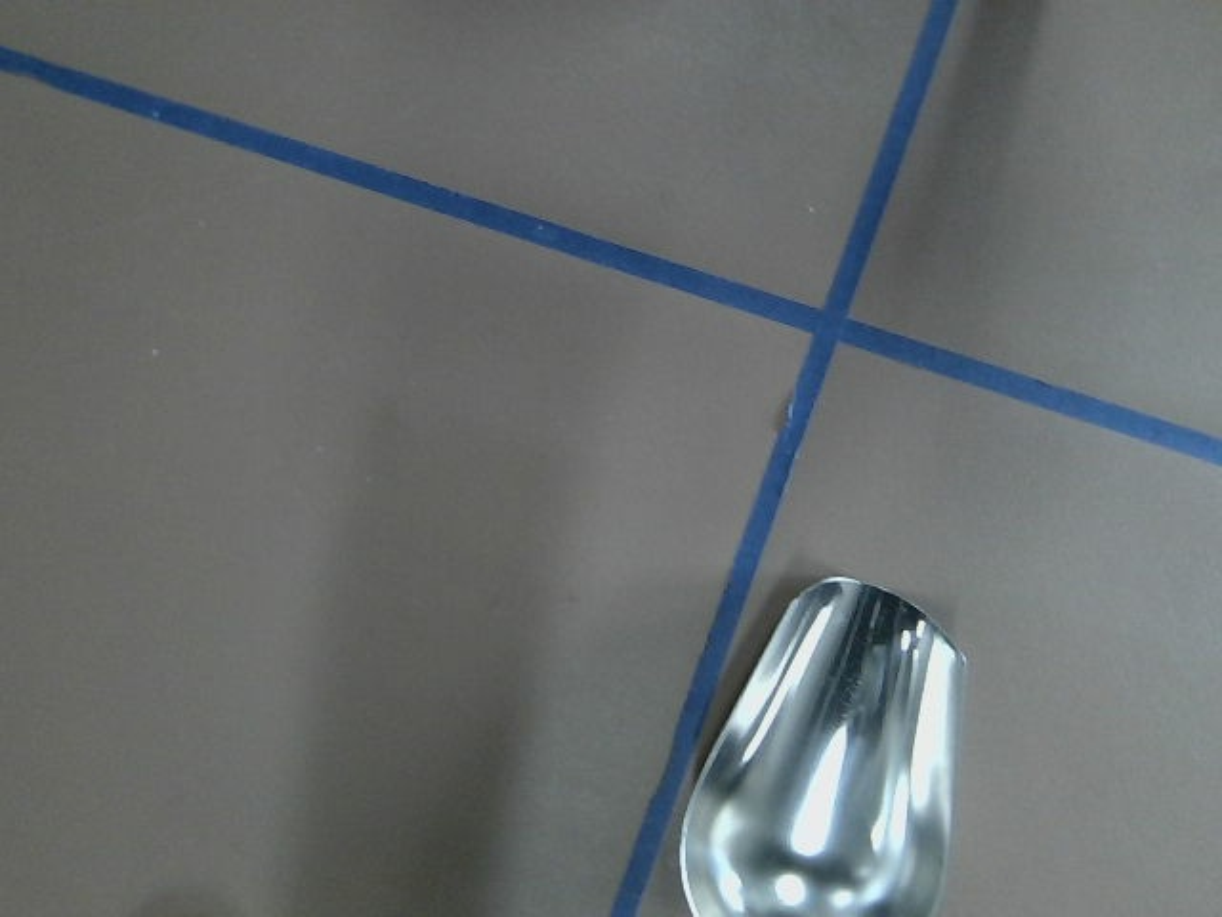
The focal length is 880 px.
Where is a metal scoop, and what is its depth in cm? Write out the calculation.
Pixel: (816, 816)
Edges: (714, 743), (954, 762)
Size in pixels = √((954 - 714)² + (762 - 743)²) = 241 px
Actual size ≈ 9.4 cm
Distance from the camera = focal length × actual size / size in pixels = 880 × 9.4 / 241 = 34.3 cm
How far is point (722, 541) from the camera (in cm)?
35.8
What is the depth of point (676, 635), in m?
0.361
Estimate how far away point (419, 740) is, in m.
0.366
